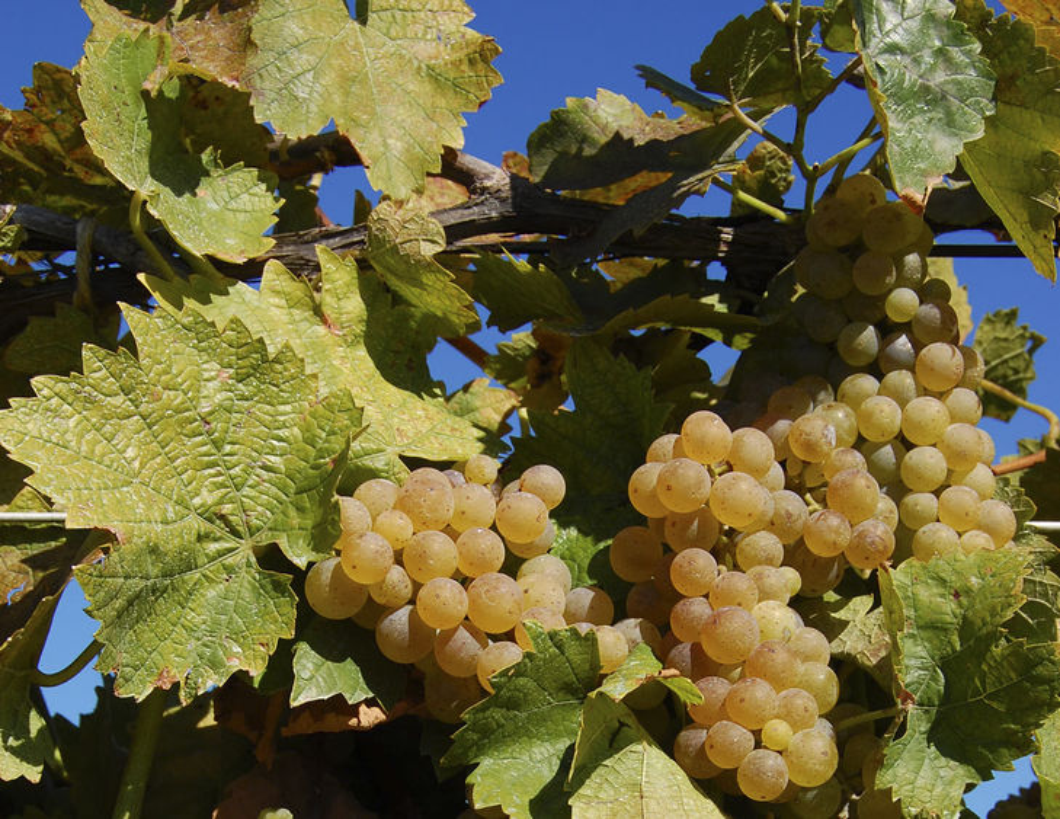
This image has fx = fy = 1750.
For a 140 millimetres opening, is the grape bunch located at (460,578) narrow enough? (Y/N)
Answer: Y.
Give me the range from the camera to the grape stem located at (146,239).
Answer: 53 centimetres.
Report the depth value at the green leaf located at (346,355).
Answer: 54 centimetres.
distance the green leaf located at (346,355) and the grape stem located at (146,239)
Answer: 7 centimetres.
